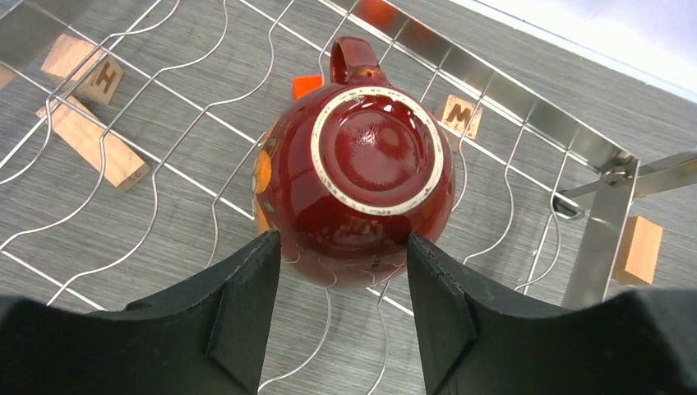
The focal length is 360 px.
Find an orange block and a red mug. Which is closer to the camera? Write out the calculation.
Orange block: at (303, 82), depth ≈ 26.3 cm
Red mug: at (354, 178), depth ≈ 13.9 cm
Compare the depths: 13.9 < 26.3
Answer: red mug
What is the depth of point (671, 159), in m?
0.212
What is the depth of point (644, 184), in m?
0.230
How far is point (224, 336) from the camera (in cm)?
8.5
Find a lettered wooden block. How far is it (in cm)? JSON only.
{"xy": [71, 49], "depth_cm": 23.1}
